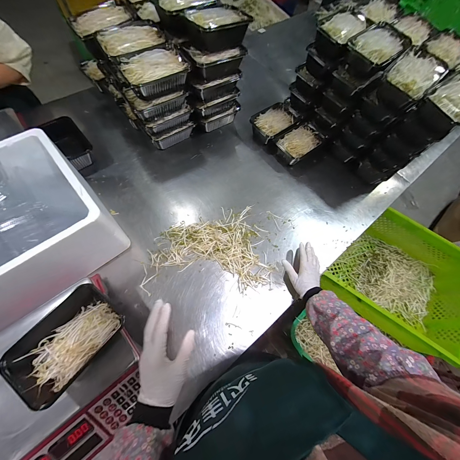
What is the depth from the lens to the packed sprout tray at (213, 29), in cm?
59.7
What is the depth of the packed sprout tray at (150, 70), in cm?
58.9
